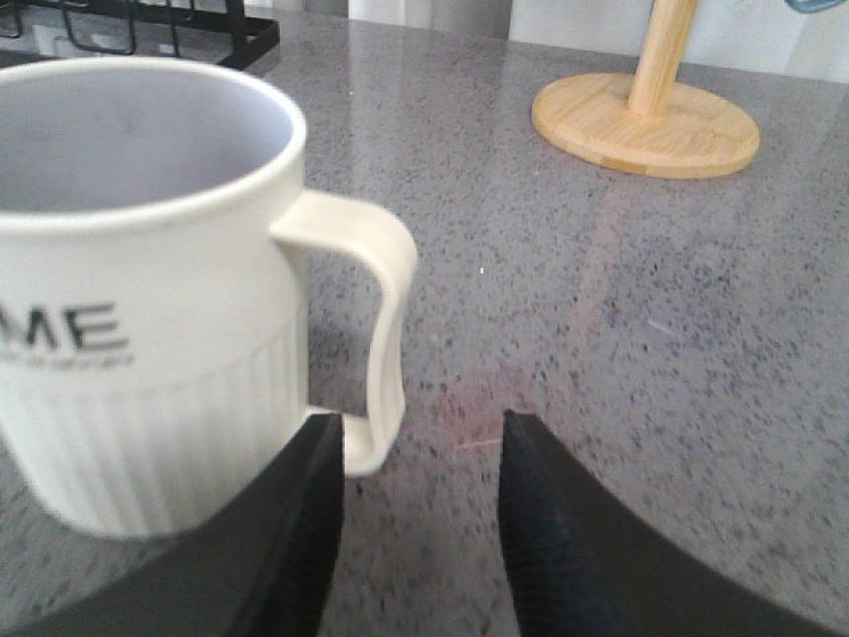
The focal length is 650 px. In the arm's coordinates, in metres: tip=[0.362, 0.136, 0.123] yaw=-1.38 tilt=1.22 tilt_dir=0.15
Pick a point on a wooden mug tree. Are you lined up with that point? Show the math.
Wooden mug tree: pixel (644, 122)
Where the gripper would land if lowered straight down: (417, 631)
Gap right in the picture ≈ 0.134 m
Gap up in the picture ≈ 0.292 m
Picture right, in the arm's axes = (cos(yaw), sin(yaw)) = (cos(-1.38), sin(-1.38)) = (0.190, -0.982)
Picture up, in the arm's axes = (-sin(yaw), cos(yaw)) = (0.982, 0.190)
Move = gap right × picture right + gap up × picture up = 0.134 × (0.190, -0.982) + 0.292 × (0.982, 0.190) = (0.312, -0.076) m
Goal = tip + move = (0.362, 0.136) + (0.312, -0.076) = (0.674, 0.060) m
Length of the move = √(0.312² + (-0.076)²) = 0.321 m
Lined up (within 0.02 m)? 0.321 ≥ 0.02, so no
